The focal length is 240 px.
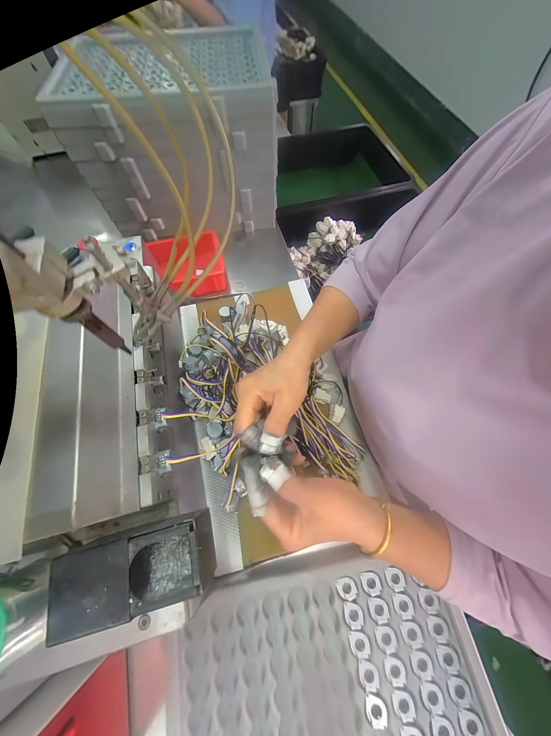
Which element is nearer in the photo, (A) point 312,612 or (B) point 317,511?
(B) point 317,511

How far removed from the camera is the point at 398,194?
91.5 cm

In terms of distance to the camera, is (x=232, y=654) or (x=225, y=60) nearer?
(x=232, y=654)

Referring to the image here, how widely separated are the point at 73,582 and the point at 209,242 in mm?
607

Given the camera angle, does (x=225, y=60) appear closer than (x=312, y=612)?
No

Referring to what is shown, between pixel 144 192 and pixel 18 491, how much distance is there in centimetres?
59.9

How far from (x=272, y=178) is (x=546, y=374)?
0.611 metres

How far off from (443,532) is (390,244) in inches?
12.40

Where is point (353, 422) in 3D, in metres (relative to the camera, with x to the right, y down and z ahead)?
(0.131, 0.091, 0.410)

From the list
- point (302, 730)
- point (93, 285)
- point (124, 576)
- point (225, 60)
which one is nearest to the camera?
point (93, 285)

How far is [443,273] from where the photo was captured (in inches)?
8.07

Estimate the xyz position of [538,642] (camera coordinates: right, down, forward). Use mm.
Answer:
(224, 233, 208)

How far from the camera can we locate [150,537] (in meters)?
0.200

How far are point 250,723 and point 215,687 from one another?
5.5cm

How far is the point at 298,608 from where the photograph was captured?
1.159ft

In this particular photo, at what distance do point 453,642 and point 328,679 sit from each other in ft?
0.564

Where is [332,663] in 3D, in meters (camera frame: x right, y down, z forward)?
(0.075, 0.388, 0.322)

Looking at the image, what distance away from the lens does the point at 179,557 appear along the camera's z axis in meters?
0.239

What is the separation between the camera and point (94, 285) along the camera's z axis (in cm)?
14.8

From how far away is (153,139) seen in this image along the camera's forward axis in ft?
1.582

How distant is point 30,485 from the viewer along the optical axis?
19.8 cm

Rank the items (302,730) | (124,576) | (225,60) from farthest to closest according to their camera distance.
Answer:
(225,60) > (302,730) > (124,576)

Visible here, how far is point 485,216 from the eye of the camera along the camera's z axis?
178 millimetres
